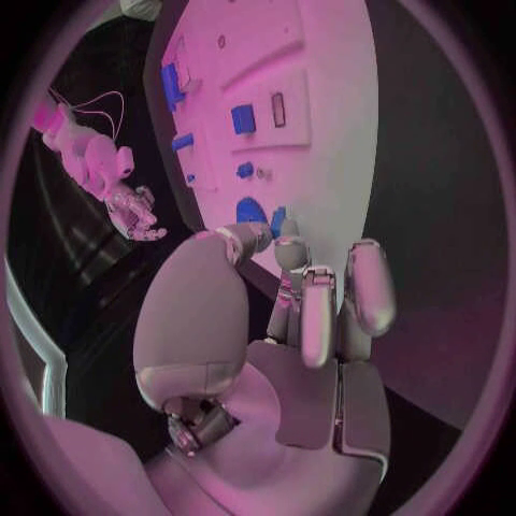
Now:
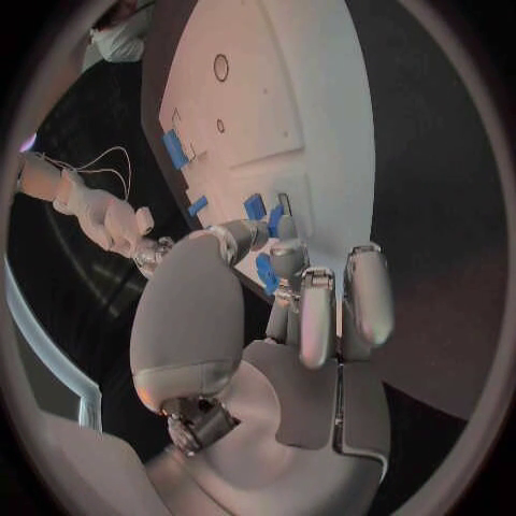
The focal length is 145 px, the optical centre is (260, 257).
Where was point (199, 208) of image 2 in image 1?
[182, 145]
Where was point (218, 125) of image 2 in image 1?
[220, 41]
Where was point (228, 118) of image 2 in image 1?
[231, 29]
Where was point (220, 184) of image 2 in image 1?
[210, 113]
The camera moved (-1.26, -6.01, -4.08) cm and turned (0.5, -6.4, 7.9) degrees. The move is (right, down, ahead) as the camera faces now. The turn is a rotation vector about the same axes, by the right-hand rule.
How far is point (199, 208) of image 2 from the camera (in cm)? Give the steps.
Same point in image 1: (182, 145)
Lens distortion: too large to triangulate
Estimated depth ~ 25.0 cm
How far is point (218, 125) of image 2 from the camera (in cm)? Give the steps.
Same point in image 1: (220, 41)
Lens distortion: too large to triangulate
Estimated depth ~ 13.3 cm
